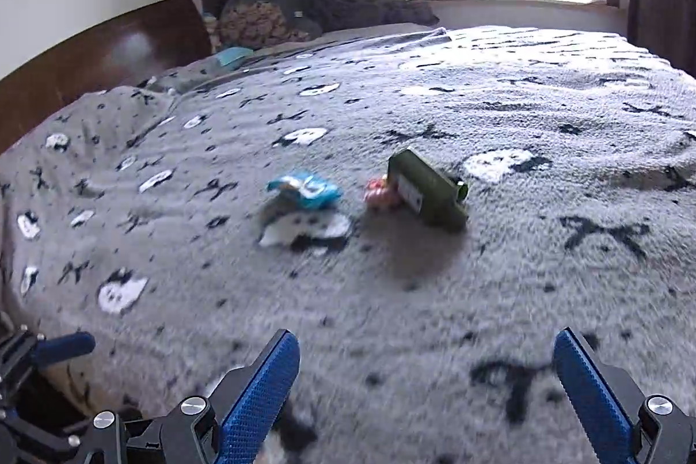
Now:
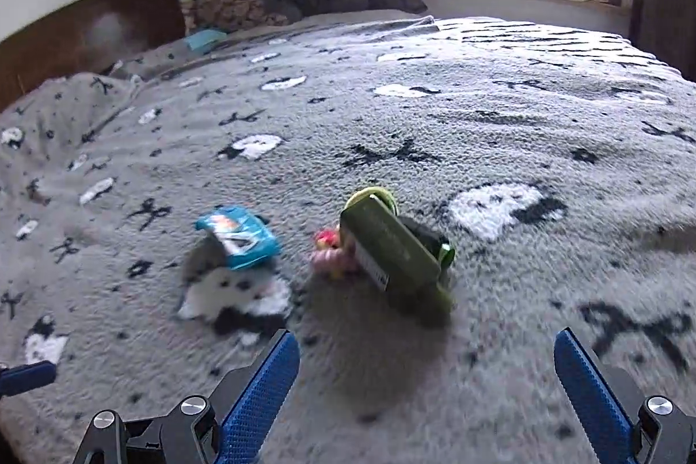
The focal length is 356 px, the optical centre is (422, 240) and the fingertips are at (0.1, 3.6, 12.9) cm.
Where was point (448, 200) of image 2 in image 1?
[462, 160]
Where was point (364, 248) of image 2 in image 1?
[406, 179]
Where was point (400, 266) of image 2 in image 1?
[431, 189]
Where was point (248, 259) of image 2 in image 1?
[317, 201]
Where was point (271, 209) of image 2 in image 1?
[328, 175]
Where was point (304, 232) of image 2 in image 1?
[356, 186]
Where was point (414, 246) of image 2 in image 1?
[439, 177]
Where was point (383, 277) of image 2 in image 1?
[418, 199]
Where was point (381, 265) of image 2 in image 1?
[418, 188]
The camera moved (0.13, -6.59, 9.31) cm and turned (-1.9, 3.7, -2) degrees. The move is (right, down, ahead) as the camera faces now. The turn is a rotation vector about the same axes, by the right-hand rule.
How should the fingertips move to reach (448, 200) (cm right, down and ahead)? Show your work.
In image 1: (462, 160)
Lens distortion: small
With the camera's turn undone = (462, 160) rotated by (1.9, -3.7, 2) degrees = (442, 149)
Shift in y = 149 - 200 = -51 px
Pixels from centre = 149 - 240 = -91 px
Depth = (focal length * move down - pixels from centre * move ahead) / shift = (356 * (-6.59) - (-91) * 9.31) / (-51) = (-2346.04 - (-847.21)) / (-51) = -1498.83 / (-51) = 29.4 cm
Right of the camera = (x - centre x) * depth / focal length = (448 - 422) * 29.4 / 356 = 2.1 cm
Down from the camera = (y - centre y) * depth / focal length = (200 - 240) * 29.4 / 356 = -3.3 cm
From the fingertips = (right, down, depth) - fingertips = (2.1, -3.3, 29.4) - (0.1, 3.6, 12.9) = (2.0, -6.9, 16.5) cm
Is that point where the fingertips would close? no
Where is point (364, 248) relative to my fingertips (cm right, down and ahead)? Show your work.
In image 1: (406, 179)
Lens distortion: small
With the camera's turn undone = (406, 179) rotated by (1.9, -3.7, 2) degrees = (385, 166)
Shift in y = 166 - 248 = -82 px
Pixels from centre = 166 - 240 = -74 px
Depth = (focal length * move down - pixels from centre * move ahead) / shift = (356 * (-6.59) - (-74) * 9.31) / (-82) = (-2346.04 - (-688.94)) / (-82) = -1657.1 / (-82) = 20.2 cm
Right of the camera = (x - centre x) * depth / focal length = (364 - 422) * 20.2 / 356 = -3.3 cm
Down from the camera = (y - centre y) * depth / focal length = (248 - 240) * 20.2 / 356 = 0.5 cm
From the fingertips = (right, down, depth) - fingertips = (-3.3, 0.5, 20.2) - (0.1, 3.6, 12.9) = (-3.4, -3.1, 7.3) cm
Is that point where the fingertips would close? no
